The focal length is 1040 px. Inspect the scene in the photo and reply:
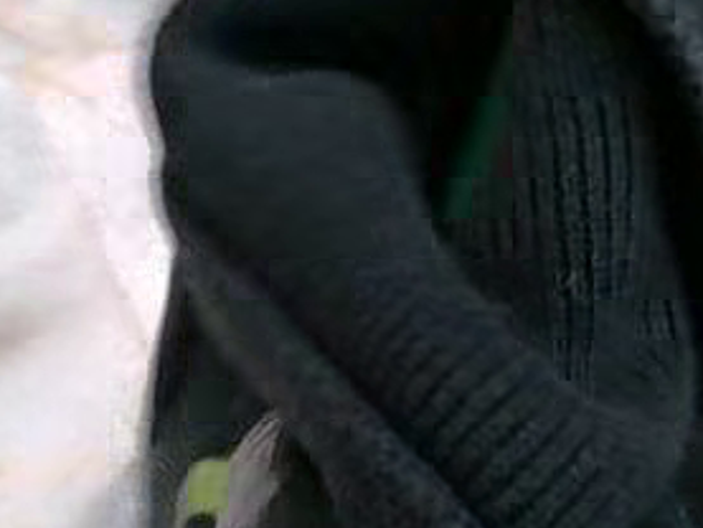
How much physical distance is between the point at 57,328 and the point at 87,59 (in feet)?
1.10

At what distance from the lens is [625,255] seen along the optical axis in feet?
0.23

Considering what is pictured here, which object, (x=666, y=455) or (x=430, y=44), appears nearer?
(x=666, y=455)

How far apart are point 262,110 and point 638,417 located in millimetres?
36

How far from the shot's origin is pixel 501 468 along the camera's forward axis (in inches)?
2.34

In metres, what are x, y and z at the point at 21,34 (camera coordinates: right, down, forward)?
(-0.349, -0.241, 1.118)

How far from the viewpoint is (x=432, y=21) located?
0.272 feet

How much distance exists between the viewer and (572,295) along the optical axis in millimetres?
71

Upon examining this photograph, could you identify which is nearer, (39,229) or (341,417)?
(341,417)

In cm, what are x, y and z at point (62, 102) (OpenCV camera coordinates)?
(-29.7, -16.4, 108.1)

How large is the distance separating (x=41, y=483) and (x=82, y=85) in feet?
1.47

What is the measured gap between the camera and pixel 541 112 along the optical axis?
7.3 cm

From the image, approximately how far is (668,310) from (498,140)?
17 millimetres

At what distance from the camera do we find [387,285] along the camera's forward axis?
6.6 cm

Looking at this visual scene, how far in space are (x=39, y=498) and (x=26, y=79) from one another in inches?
18.10

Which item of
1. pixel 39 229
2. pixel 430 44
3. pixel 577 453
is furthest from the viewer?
pixel 39 229

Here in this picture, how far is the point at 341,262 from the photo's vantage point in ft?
0.22

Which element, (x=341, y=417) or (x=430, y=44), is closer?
(x=341, y=417)

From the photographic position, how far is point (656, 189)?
0.239ft

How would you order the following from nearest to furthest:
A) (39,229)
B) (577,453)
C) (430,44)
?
(577,453) < (430,44) < (39,229)

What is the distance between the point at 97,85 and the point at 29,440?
1.358 ft

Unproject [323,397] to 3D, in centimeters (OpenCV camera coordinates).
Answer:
(-0.2, 0.8, 6.4)

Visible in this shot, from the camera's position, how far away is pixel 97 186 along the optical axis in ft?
3.40
